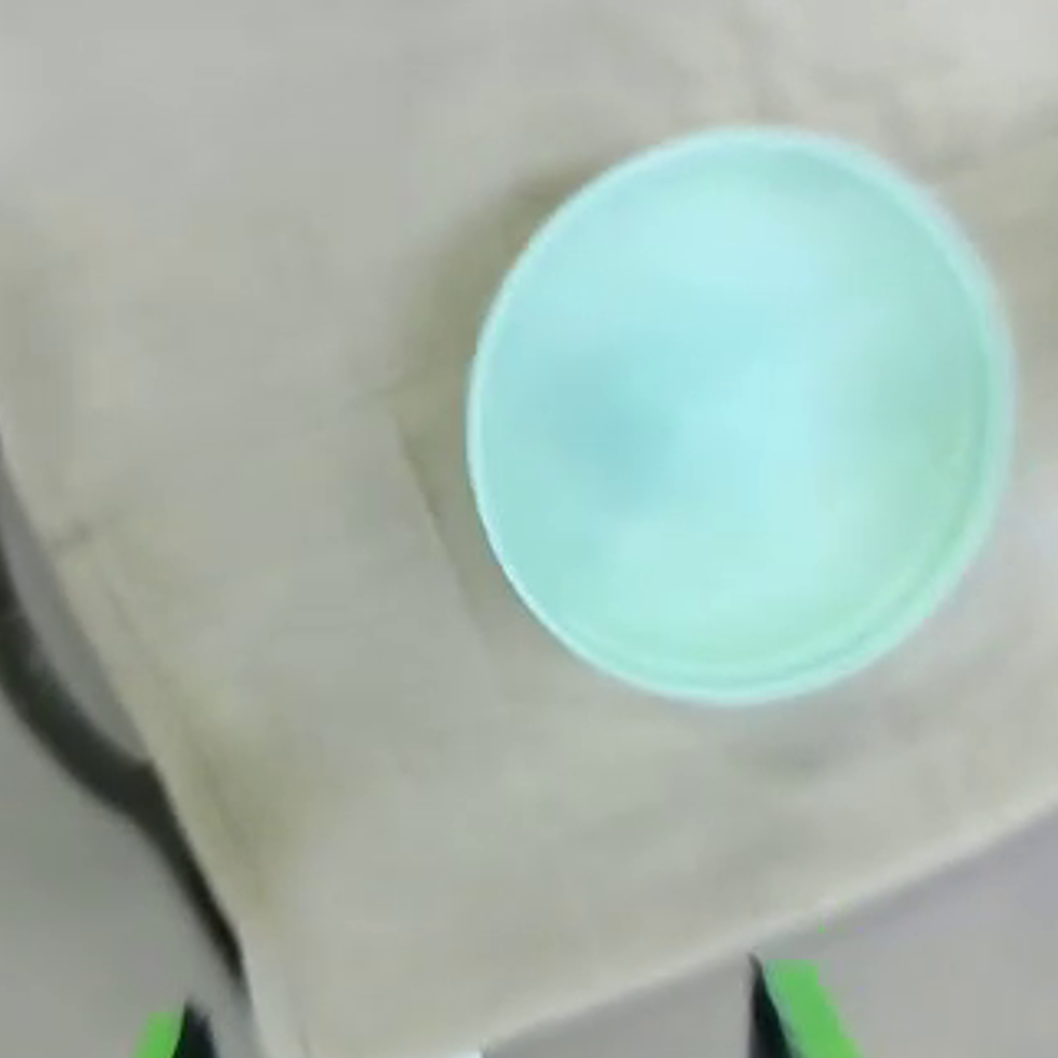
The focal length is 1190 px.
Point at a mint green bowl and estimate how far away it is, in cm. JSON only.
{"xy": [737, 418], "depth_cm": 26.2}
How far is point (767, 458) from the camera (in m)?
0.265
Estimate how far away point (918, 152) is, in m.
0.267
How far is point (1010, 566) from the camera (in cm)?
30.6
